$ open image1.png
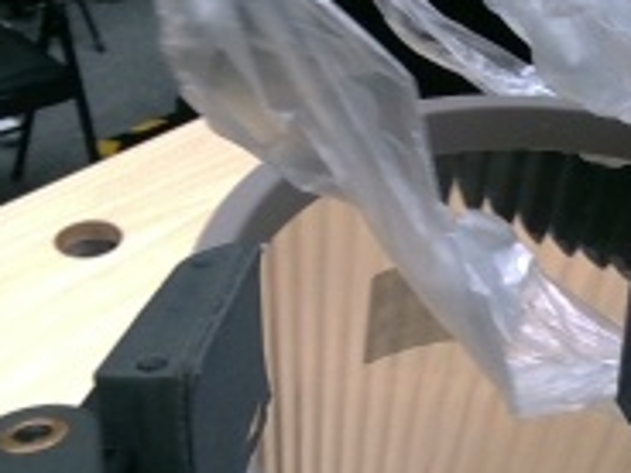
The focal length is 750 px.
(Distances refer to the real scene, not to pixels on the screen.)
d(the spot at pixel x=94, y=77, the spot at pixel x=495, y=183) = 219.7 cm
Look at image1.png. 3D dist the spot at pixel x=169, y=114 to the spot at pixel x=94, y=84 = 31.2 cm
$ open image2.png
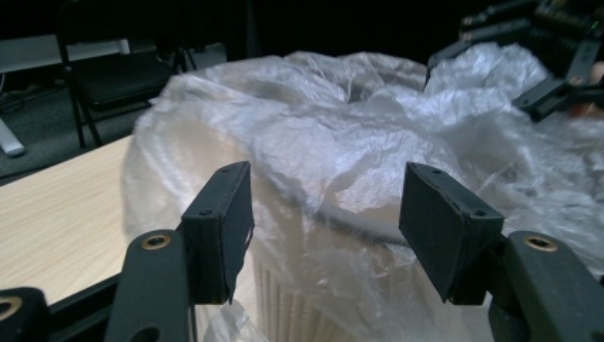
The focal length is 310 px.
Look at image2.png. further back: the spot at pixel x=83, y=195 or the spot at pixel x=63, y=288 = The spot at pixel x=83, y=195
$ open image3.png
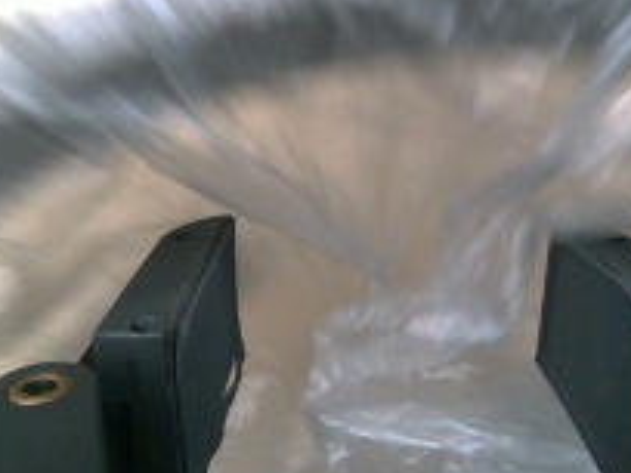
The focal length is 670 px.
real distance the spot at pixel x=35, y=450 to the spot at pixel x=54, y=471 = 0.4 cm
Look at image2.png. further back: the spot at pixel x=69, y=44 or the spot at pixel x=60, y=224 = The spot at pixel x=69, y=44
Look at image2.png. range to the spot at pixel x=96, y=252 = 39.7 cm
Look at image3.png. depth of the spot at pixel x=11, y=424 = 6.6 cm
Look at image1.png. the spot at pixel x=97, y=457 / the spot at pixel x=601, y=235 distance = 24.5 cm
